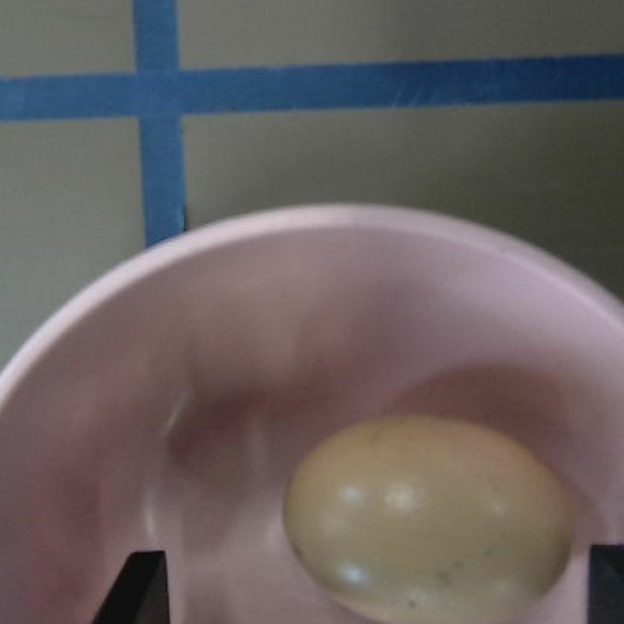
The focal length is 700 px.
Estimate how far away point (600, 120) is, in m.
0.158
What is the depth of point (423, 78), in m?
0.158
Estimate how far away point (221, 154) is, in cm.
16.1
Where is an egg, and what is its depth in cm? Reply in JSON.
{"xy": [429, 522], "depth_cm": 13.3}
